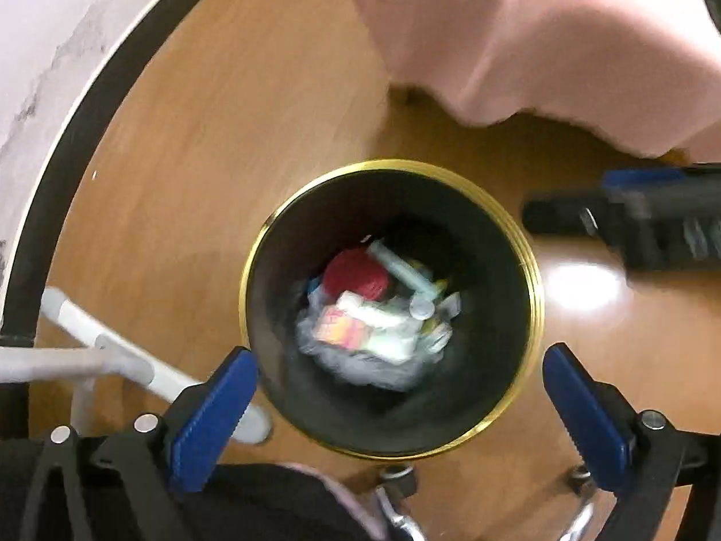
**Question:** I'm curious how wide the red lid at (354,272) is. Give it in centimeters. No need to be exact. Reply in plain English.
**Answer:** The breadth of the red lid at (354,272) is about 8 centimeters.

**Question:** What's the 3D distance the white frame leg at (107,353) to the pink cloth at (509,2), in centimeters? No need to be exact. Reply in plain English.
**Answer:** A string stretched from the white frame leg at (107,353) to the pink cloth at (509,2) would measure 67 centimeters.

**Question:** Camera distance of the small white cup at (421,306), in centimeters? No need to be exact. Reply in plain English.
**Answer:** The small white cup at (421,306) lies at roughly 43 centimeters from the camera.

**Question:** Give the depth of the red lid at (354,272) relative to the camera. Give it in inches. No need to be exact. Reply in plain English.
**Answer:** The range from the camera to the red lid at (354,272) is 17 inches.

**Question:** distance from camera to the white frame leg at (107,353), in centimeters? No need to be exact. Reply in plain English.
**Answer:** The depth of the white frame leg at (107,353) is 39 centimeters.

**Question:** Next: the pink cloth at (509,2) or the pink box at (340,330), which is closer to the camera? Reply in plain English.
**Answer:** In the comparison between the pink cloth at (509,2) and the pink box at (340,330), the closer to the camera is the pink cloth.

